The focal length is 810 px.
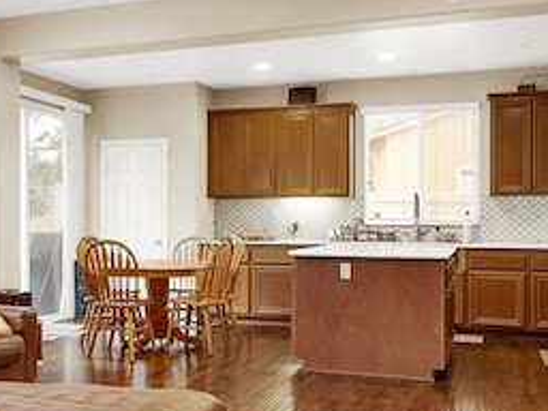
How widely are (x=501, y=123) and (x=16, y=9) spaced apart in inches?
200

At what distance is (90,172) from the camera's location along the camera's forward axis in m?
9.32

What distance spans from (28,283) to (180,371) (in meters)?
2.95

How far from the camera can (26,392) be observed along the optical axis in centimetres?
298

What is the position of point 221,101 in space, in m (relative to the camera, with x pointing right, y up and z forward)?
(-0.63, 1.19, 9.65)

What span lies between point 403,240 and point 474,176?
0.96 m

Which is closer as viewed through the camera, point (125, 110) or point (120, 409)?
point (120, 409)

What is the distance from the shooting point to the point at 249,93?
31.5 feet

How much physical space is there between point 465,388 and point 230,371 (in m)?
1.60

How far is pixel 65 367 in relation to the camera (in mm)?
5979

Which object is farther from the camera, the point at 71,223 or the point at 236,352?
the point at 71,223

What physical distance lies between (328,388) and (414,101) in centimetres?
446

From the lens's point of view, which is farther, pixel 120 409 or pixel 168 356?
pixel 168 356

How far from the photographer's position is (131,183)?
925cm

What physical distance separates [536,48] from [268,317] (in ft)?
11.8

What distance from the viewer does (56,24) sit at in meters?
5.99

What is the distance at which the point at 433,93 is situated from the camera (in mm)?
9153

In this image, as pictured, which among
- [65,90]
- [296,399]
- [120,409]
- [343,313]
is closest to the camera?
[120,409]

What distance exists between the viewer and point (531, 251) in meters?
8.41

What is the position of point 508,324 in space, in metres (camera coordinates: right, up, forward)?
(2.21, -1.17, 8.40)

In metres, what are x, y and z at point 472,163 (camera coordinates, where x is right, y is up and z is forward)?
(1.98, 0.40, 9.10)

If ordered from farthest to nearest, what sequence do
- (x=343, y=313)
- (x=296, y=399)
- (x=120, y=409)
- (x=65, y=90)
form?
1. (x=65, y=90)
2. (x=343, y=313)
3. (x=296, y=399)
4. (x=120, y=409)

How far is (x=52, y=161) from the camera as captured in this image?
872 cm
